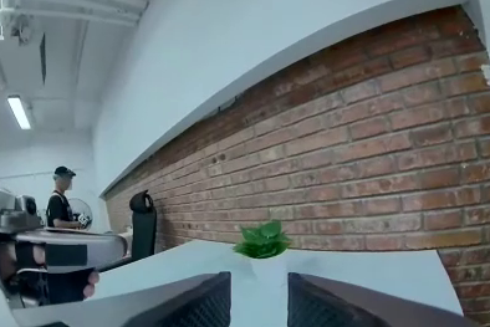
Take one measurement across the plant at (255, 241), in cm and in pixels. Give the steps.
Actual size: about 14.5 cm
Endpoints: (233, 247), (285, 235)
Size in the image = sqrt((285 - 233)^2 + (247 - 235)^2) = 53 px
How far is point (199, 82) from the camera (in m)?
0.74
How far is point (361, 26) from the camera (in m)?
0.40
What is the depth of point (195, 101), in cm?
77.2
